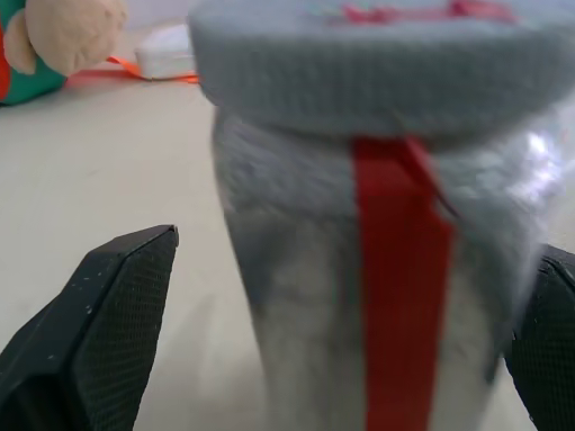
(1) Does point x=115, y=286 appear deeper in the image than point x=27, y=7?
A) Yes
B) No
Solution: B
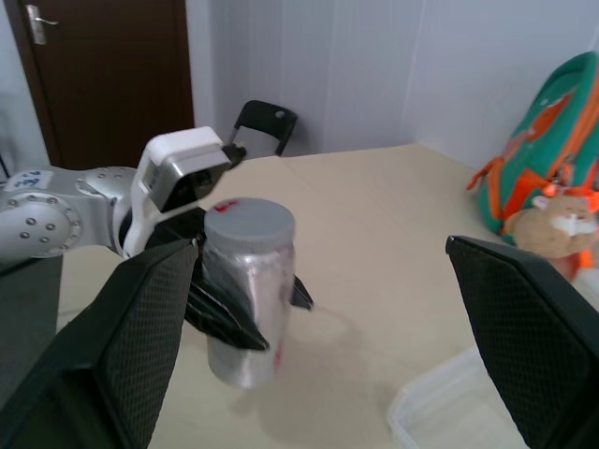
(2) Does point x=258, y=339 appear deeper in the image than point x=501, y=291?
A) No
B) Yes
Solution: B
